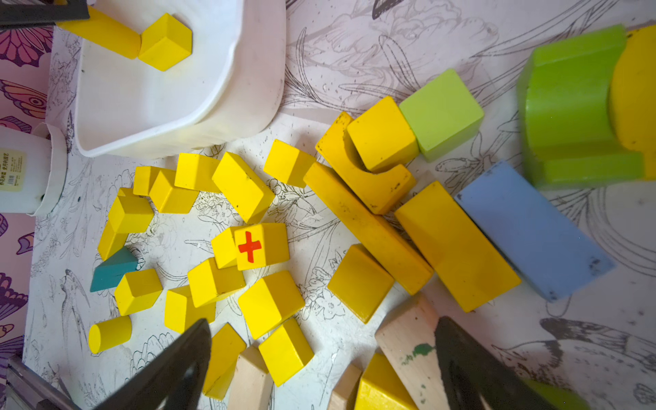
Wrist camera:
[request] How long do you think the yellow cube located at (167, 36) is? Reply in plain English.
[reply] Tip to tip, the yellow cube located at (167, 36) measures about 6.6 centimeters.
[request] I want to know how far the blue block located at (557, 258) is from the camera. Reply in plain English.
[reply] Relative to the camera, the blue block located at (557, 258) sits at a depth of 10.5 centimeters.
